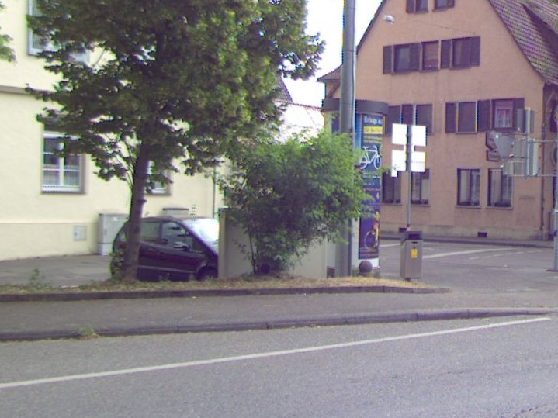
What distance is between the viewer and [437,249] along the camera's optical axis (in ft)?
79.1

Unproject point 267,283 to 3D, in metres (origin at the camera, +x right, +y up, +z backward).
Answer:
(-0.13, -1.04, -11.46)

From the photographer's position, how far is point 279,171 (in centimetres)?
1207

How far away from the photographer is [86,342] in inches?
323

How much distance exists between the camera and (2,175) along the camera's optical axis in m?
23.4

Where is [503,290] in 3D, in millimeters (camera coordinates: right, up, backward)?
(3698, -1313, -12307)

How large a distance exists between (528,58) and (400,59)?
286 inches

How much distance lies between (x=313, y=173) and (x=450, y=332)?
4.10 metres

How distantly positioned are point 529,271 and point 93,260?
11907 mm

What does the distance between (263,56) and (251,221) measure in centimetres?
263

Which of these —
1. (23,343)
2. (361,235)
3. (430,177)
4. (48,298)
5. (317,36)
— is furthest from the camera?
(430,177)

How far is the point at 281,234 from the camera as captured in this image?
1227 centimetres

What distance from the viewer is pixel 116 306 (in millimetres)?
9617

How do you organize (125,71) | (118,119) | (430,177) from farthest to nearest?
(430,177) → (118,119) → (125,71)

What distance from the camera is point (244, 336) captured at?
845cm

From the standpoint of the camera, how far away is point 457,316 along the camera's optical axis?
32.1 ft

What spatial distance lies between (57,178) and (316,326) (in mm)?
16922

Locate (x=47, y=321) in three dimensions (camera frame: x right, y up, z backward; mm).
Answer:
(-2333, -1129, -8785)

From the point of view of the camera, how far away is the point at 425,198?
35.0m

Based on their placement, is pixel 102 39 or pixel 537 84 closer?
pixel 102 39

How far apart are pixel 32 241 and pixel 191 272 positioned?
12.0 m

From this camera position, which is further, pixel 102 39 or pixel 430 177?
pixel 430 177

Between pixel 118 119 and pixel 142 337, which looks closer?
pixel 142 337
